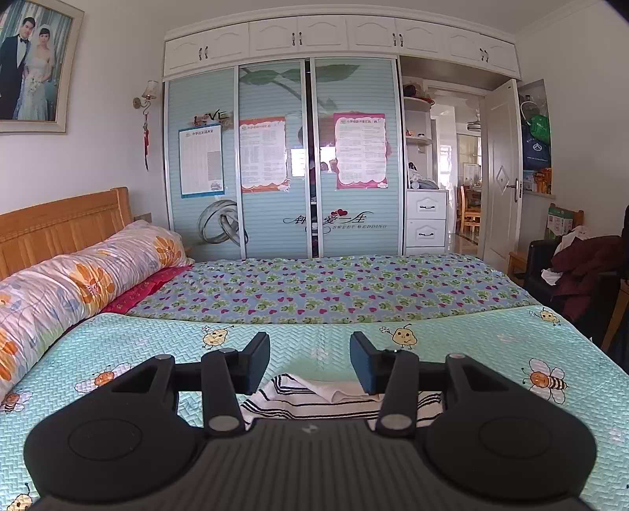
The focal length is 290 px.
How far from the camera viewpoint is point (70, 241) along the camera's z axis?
112.6cm

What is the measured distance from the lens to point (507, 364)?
0.622 meters

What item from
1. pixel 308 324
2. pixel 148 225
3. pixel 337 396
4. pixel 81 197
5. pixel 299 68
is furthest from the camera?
pixel 299 68

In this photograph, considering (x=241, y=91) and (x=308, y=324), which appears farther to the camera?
(x=241, y=91)

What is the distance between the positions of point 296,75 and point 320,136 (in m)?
0.590

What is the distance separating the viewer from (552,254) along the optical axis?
4.556ft

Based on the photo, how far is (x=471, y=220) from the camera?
4.330 metres

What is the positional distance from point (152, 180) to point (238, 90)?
1.047 meters

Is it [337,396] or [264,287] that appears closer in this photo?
[337,396]

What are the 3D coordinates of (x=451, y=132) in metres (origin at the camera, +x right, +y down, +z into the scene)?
(2.310, -2.192, 4.001)

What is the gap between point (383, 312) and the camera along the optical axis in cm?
99.3

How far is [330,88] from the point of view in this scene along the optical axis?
2.061 meters

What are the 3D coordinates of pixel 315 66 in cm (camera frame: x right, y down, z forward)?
(4.6, -165.2, 200.2)

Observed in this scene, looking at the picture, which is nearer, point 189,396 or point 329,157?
point 189,396

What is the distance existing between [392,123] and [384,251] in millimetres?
1095

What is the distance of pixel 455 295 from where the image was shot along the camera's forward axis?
3.470ft

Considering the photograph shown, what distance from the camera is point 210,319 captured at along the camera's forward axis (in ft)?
3.275

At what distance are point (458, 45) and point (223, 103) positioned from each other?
2171mm

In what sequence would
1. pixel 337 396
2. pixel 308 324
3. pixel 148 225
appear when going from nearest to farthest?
pixel 337 396, pixel 308 324, pixel 148 225

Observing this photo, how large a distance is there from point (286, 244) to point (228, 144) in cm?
99.9

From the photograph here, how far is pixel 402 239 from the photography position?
7.887ft

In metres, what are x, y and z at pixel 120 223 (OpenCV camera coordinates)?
(-1.180, -0.276, 1.537)

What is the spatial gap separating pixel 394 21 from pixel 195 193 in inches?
92.41
